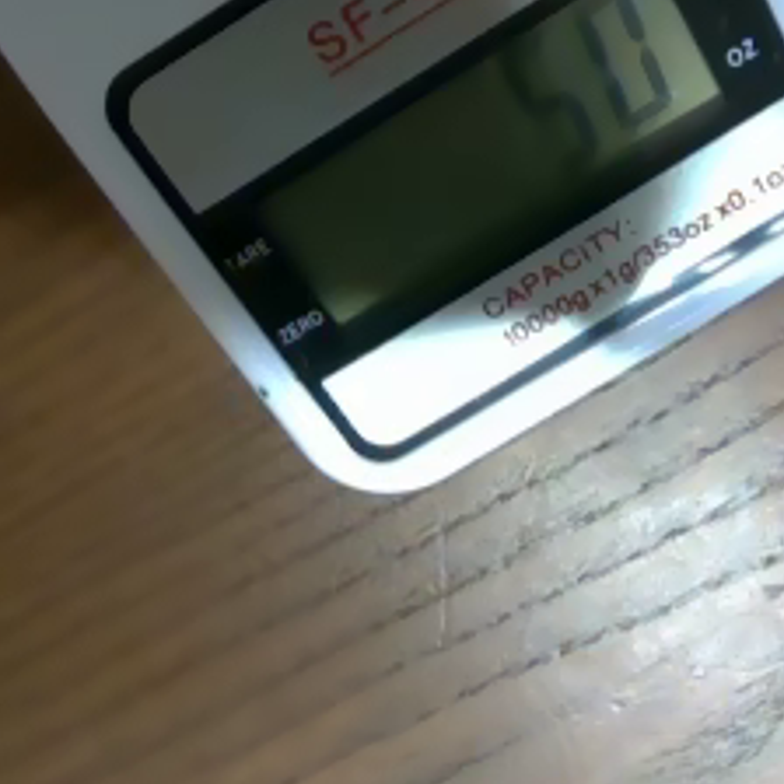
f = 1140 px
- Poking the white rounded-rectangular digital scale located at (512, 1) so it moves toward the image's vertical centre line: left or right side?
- right
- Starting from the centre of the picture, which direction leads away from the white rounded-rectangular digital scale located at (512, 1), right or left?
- left
